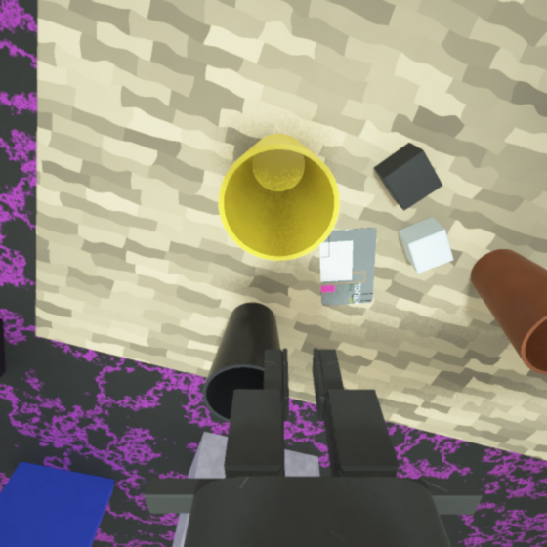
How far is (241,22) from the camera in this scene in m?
0.260

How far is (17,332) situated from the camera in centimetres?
151.5

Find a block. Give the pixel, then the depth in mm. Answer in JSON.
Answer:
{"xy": [408, 176], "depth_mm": 280}

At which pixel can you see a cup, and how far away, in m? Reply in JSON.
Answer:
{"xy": [278, 199], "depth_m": 0.304}

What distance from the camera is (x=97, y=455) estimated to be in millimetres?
1935

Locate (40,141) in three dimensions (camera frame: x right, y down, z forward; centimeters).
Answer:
(-19.7, -11.2, 30.2)

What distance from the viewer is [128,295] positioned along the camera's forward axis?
1.245 ft

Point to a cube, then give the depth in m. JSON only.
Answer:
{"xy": [426, 244], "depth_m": 0.311}

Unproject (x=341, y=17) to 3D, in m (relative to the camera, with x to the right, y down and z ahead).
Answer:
(0.049, -0.185, 0.258)

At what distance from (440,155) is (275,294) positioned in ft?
0.654

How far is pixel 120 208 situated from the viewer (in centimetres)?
33.2

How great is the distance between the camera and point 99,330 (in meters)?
0.404

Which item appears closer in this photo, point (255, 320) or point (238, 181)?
point (238, 181)

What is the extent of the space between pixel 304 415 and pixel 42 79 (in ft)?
5.702

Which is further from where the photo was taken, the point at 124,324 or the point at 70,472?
the point at 70,472

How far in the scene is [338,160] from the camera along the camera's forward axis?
30.8 centimetres

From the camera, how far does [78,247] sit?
0.352 meters

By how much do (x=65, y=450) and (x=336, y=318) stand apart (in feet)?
6.987

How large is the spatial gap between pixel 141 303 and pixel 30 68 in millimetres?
1055

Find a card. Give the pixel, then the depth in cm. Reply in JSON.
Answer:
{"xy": [348, 266], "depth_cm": 35.8}

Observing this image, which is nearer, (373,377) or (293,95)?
(293,95)
